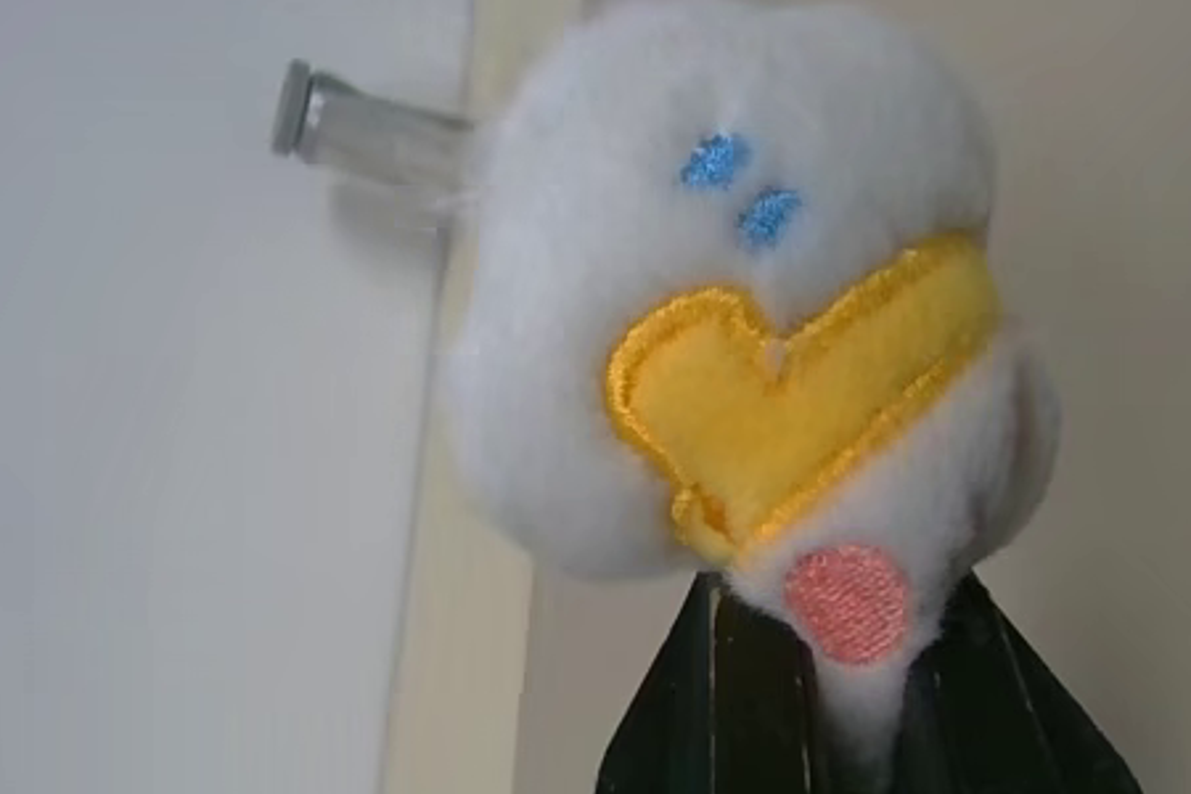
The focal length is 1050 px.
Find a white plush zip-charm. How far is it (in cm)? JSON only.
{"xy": [747, 324], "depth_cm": 7.2}
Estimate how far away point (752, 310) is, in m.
0.072
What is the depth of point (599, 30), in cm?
7.6
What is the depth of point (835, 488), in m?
0.071
